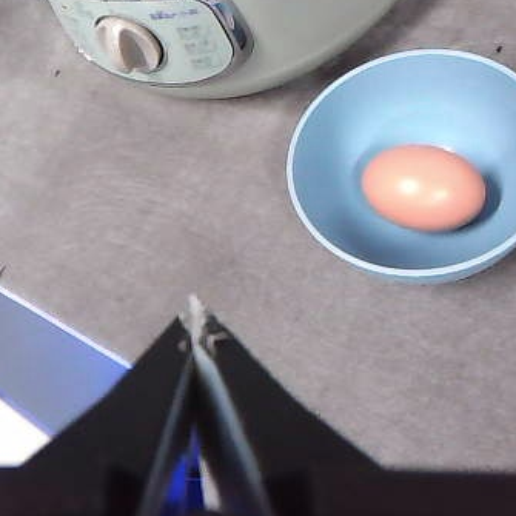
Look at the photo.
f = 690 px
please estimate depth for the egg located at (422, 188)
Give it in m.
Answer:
The z-distance from the camera to the egg located at (422, 188) is 0.332 m.
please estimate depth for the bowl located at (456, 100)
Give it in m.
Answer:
The z-distance from the camera to the bowl located at (456, 100) is 0.354 m.
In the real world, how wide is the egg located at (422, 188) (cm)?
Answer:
A grasp on the egg located at (422, 188) requires a jaw opening of about 5.7 cm.
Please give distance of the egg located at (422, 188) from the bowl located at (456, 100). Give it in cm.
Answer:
Between the egg located at (422, 188) and the bowl located at (456, 100), the distance is 5.6 cm.
